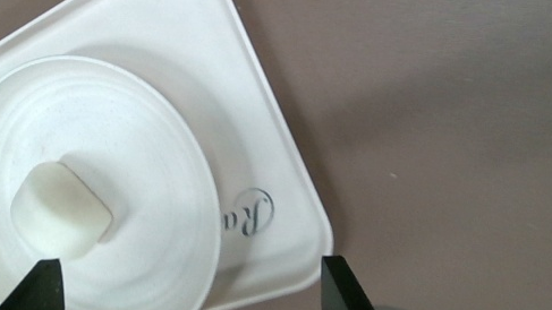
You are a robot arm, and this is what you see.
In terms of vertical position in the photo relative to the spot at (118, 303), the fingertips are further up.
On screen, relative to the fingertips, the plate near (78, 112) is higher.
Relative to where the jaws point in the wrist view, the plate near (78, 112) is 4.0 cm up.
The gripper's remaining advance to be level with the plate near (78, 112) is 13.6 cm.
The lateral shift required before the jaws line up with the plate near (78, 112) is 8.4 cm to the left.
